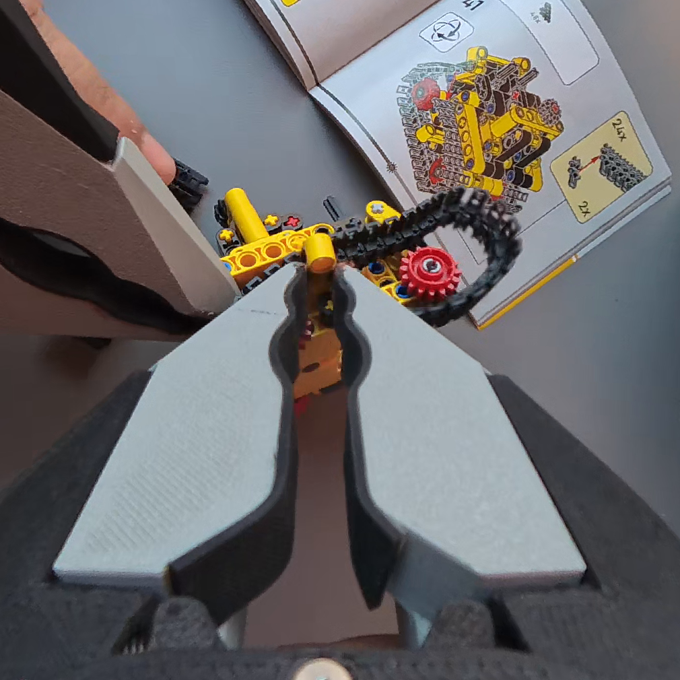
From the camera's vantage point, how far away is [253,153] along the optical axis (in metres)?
0.215

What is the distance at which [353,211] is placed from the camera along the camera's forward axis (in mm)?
219

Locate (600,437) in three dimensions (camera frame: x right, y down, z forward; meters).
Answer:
(0.107, 0.039, 0.228)

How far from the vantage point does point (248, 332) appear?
4.16 inches

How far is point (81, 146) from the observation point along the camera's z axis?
0.105m

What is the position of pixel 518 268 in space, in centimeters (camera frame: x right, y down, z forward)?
(7.2, -3.0, 22.1)

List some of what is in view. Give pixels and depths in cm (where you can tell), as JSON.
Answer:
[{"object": "red gear", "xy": [428, 270], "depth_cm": 15.7}, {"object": "black linked track chain", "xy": [499, 225]}, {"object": "model", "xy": [276, 249], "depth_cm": 15.8}]

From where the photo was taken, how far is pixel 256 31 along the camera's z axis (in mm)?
214

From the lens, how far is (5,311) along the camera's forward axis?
0.420 feet

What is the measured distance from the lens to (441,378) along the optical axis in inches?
3.78

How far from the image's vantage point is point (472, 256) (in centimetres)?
21.6
